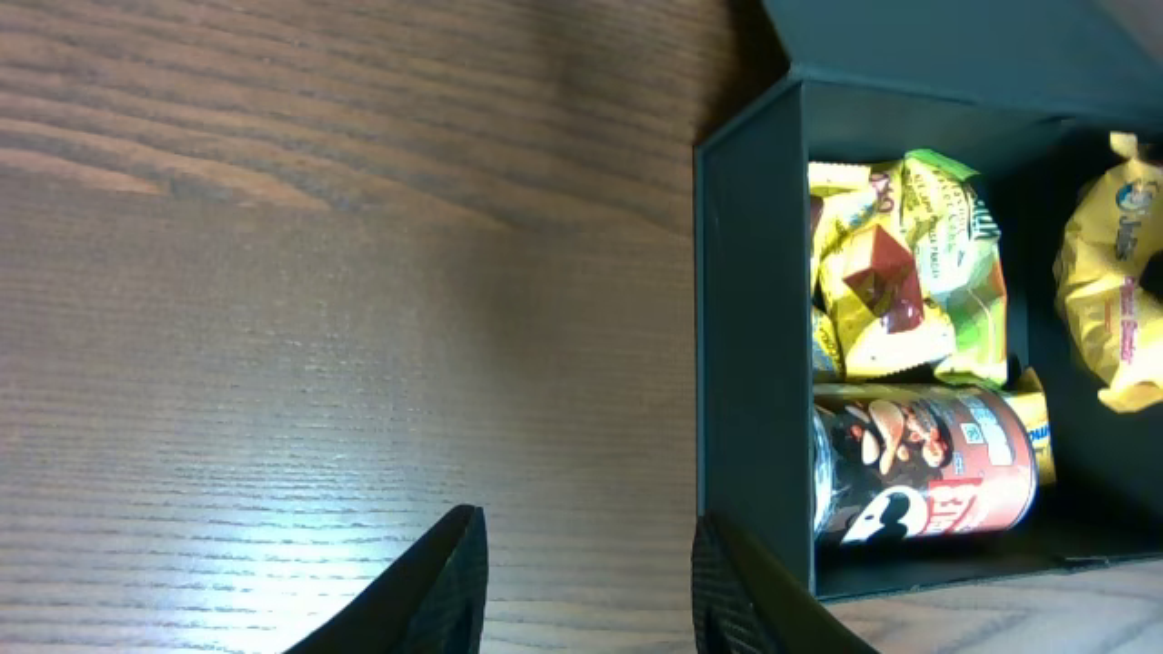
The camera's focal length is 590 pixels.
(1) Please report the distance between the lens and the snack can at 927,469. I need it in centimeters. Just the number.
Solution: 21.8
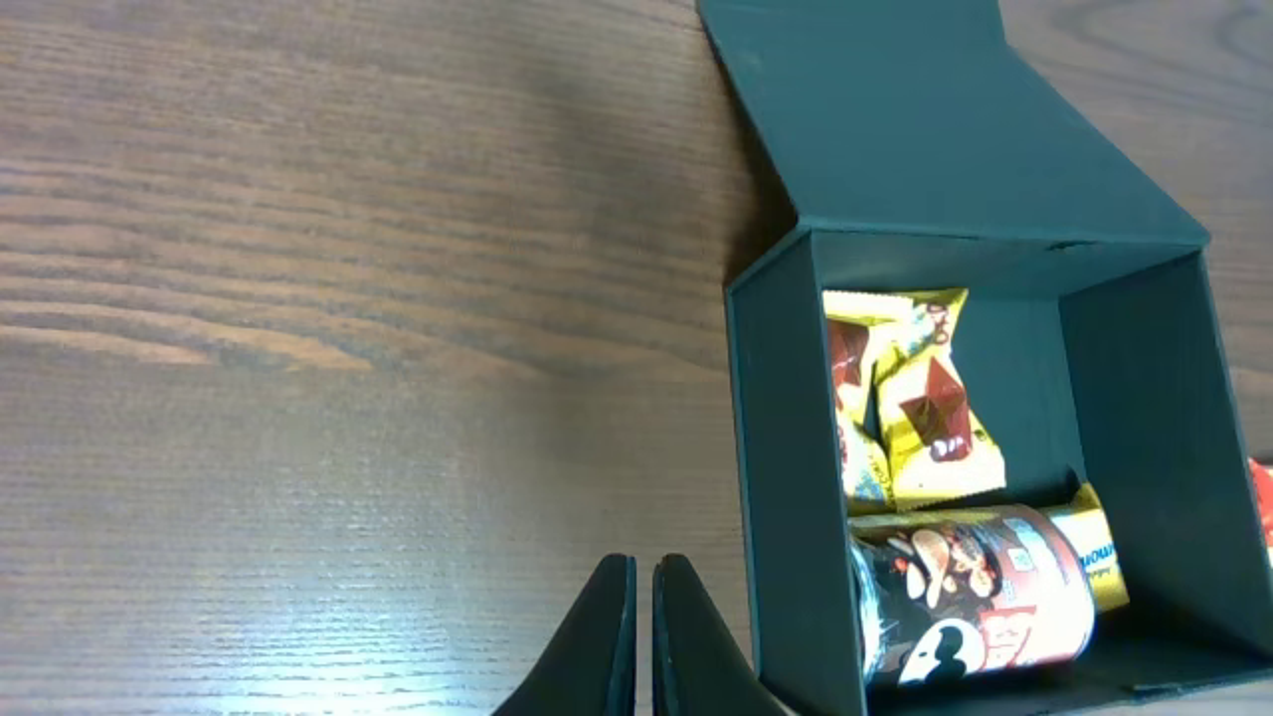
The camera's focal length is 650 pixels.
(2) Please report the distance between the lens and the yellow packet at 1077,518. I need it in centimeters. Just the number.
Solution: 30.3
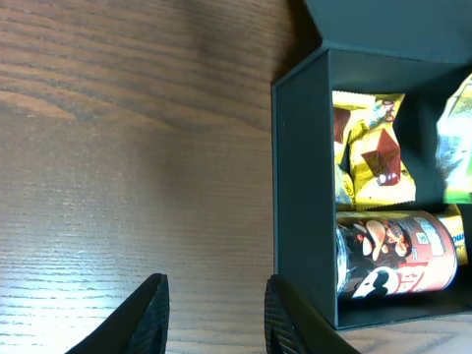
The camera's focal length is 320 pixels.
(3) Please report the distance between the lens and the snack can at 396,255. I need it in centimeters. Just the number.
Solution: 21.9
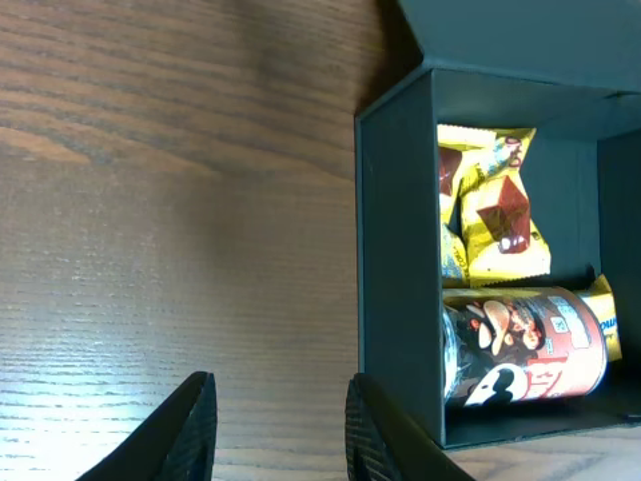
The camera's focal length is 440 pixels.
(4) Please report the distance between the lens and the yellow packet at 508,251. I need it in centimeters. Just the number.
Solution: 25.6
